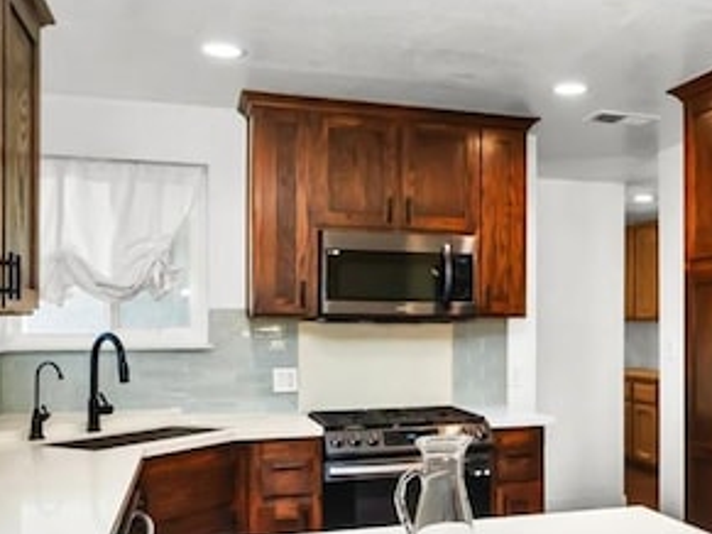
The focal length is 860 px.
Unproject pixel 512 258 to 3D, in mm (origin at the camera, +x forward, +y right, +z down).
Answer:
(4086, 756, -40)

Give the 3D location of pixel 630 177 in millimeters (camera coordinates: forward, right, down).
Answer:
(5523, 1801, -589)

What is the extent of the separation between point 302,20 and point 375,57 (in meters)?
0.43

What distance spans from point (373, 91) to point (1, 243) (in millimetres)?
1963

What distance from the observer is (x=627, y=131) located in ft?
14.0

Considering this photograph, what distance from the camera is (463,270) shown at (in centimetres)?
395

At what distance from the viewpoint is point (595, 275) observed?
18.5ft

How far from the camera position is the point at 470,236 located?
13.1 ft

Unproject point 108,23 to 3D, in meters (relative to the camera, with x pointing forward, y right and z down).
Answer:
(3.06, -0.79, -0.79)

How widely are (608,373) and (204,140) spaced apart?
3.08 metres

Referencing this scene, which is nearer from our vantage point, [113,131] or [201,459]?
[201,459]

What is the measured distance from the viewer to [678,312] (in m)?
4.07

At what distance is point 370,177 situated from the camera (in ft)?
12.9

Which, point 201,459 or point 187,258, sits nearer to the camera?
point 201,459

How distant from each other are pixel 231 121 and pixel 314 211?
0.64m

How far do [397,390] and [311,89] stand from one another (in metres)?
1.48

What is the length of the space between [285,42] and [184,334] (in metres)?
1.50

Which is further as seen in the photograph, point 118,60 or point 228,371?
point 228,371

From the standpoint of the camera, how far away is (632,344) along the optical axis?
7278 mm

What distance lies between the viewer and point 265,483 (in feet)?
11.3

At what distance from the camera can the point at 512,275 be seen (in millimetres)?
4080
